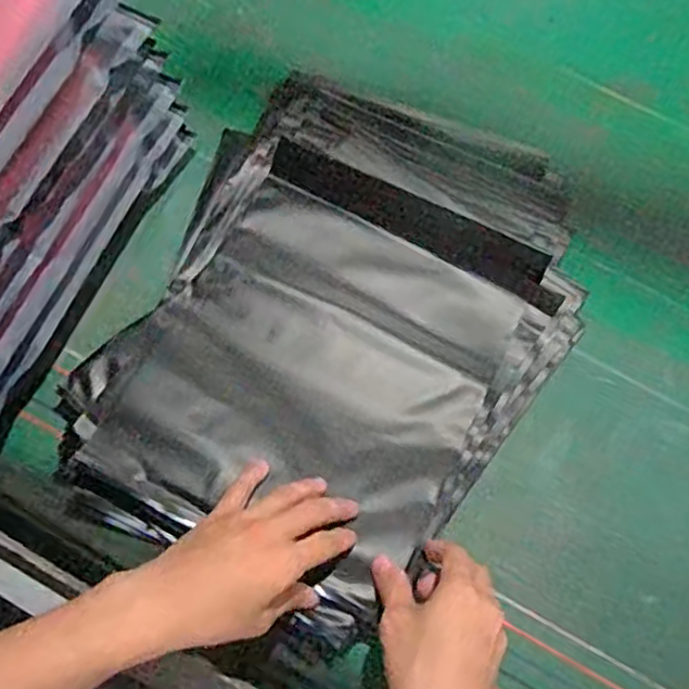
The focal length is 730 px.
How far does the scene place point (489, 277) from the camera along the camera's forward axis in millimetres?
641

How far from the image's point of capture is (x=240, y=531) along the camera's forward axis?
47.4cm

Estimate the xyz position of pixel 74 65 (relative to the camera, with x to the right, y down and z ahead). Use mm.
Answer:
(-185, -191, 509)

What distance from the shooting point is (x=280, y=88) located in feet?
2.351

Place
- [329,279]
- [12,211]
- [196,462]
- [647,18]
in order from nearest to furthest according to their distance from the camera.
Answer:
[12,211] < [196,462] < [329,279] < [647,18]

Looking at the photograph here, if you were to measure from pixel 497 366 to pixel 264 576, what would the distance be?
27.0 cm

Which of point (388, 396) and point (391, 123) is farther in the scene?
point (391, 123)

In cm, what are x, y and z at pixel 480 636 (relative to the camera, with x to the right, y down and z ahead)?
(8.5, 18.4, 45.1)

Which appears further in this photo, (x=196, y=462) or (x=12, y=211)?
(x=196, y=462)

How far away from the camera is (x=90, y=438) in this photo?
1.844ft

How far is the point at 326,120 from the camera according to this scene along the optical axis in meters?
0.705

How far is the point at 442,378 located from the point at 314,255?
0.517 ft

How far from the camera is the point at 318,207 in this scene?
0.674 metres

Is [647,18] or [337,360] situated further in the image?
[647,18]

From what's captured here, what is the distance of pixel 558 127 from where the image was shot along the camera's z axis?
0.915 m

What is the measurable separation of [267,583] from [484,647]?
143 millimetres

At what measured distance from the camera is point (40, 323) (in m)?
0.571

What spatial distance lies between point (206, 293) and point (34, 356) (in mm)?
144

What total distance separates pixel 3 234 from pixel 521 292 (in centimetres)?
41.0

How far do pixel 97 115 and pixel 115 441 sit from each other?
0.802ft

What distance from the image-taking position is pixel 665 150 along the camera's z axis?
36.74 inches

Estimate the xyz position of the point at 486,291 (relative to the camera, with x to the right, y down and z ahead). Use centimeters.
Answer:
(12.4, -4.6, 63.6)

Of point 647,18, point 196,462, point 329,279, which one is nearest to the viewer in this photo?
point 196,462
